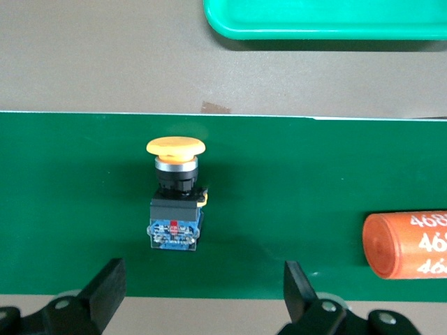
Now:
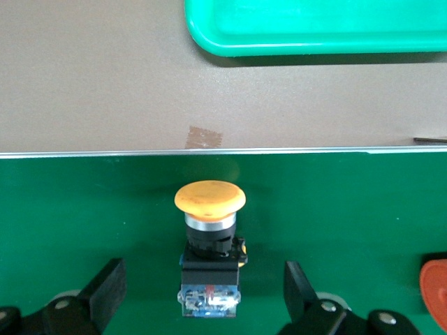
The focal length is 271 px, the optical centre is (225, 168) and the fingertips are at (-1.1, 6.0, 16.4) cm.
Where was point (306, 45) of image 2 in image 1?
[306, 32]
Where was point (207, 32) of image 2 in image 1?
[220, 17]
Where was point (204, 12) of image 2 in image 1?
[220, 1]
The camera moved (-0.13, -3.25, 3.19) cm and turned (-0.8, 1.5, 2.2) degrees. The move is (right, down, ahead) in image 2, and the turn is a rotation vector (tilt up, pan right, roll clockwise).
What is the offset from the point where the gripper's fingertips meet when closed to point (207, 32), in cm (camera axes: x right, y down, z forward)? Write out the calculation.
In image 1: (220, 17)
Lens distortion: small
Corrected for the turn = (220, 17) rotated by (0.8, -1.5, -2.2) degrees = (207, 12)
Shift in y = 12 - 32 = -20 px
Pixels from centre = 12 - 168 = -156 px
Depth = (focal length · move down - pixels from centre · move ahead) / shift = (271 · (-3.25) - (-156) · 3.19) / (-20) = (-880.75 - (-497.64)) / (-20) = -383.11 / (-20) = 19.2 cm
Right of the camera = (x - centre x) · depth / focal length = (207 - 225) · 19.2 / 271 = -1.3 cm
Down from the camera = (y - centre y) · depth / focal length = (32 - 168) · 19.2 / 271 = -9.6 cm
From the fingertips = (right, down, depth) - fingertips = (-1.3, -9.6, 19.2) - (-1.1, 6.0, 16.4) = (-0.2, -15.6, 2.8) cm
Between the fingers? no
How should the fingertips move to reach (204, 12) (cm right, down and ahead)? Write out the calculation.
In image 1: (220, 1)
Lens distortion: small
Corrected for the turn = (220, 1) rotated by (0.8, -1.5, -2.2) degrees = (206, -4)
Shift in y = -4 - 12 = -16 px
Pixels from centre = -4 - 168 = -172 px
Depth = (focal length · move down - pixels from centre · move ahead) / shift = (271 · (-3.25) - (-172) · 3.19) / (-16) = (-880.75 - (-548.68)) / (-16) = -332.07 / (-16) = 20.8 cm
Right of the camera ≈ -1.6 cm
Down from the camera ≈ -12.2 cm
From the fingertips = (right, down, depth) - fingertips = (-1.6, -12.2, 20.8) - (-1.1, 6.0, 16.4) = (-0.5, -18.2, 4.4) cm
Between the fingers? no
